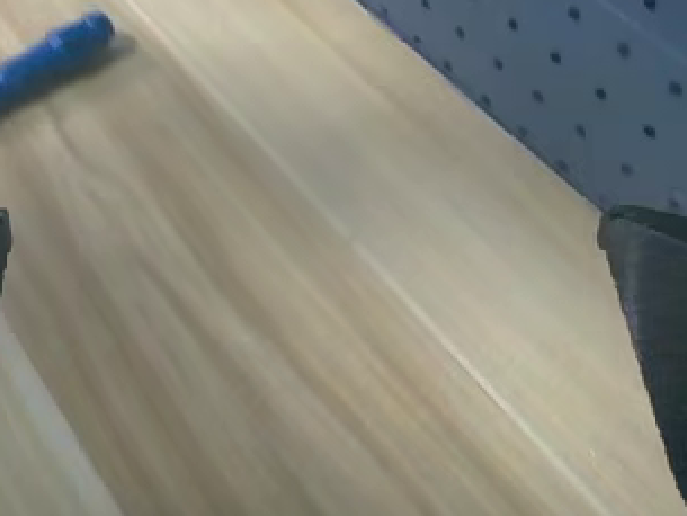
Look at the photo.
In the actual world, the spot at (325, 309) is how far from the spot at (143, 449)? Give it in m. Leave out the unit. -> 0.09
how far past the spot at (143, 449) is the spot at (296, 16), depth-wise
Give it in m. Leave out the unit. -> 0.13
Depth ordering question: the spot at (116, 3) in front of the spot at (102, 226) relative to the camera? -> No.
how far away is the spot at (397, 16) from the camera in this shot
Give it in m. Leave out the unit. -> 0.44
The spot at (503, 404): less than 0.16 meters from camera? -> No.
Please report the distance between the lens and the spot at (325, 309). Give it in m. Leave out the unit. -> 0.36
